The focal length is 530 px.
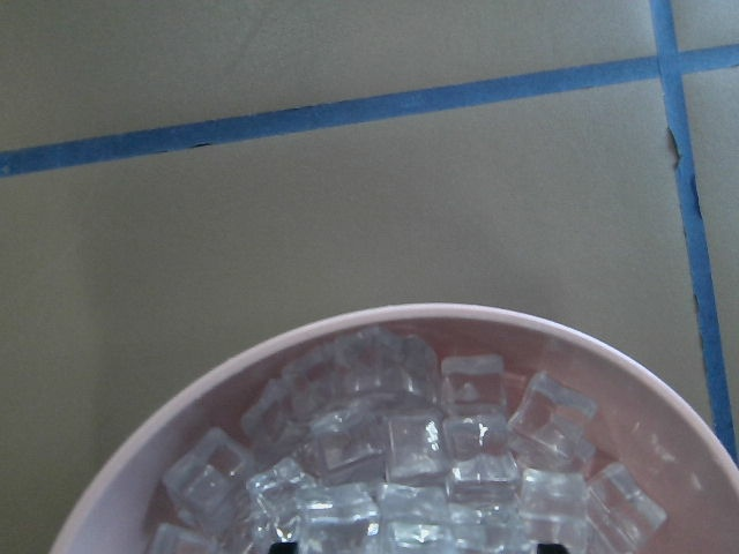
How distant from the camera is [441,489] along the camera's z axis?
0.178 m

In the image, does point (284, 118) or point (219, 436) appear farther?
point (284, 118)

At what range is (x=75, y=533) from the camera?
126mm

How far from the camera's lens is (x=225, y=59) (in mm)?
223

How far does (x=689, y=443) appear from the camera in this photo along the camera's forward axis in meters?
0.150

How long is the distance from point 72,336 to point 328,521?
0.431 feet

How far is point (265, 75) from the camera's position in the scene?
0.225m

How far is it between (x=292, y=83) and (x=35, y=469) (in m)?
0.192

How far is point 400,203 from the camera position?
23.2 cm

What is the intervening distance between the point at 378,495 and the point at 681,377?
6.40 inches

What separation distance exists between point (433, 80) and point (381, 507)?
0.173m

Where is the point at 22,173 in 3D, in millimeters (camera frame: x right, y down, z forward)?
(-141, -41, 216)

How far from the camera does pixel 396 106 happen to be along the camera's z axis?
23.1 centimetres

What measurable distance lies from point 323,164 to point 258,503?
0.135m

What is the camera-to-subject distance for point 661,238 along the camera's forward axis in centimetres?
24.6

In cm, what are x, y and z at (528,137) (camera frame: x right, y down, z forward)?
(7.0, -6.1, 23.8)

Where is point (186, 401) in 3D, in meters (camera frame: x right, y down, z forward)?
(-0.044, 0.030, 0.128)

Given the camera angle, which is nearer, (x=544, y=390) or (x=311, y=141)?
(x=544, y=390)

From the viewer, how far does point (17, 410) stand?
217 millimetres

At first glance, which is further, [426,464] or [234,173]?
[234,173]

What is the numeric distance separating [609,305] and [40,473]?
0.255 metres
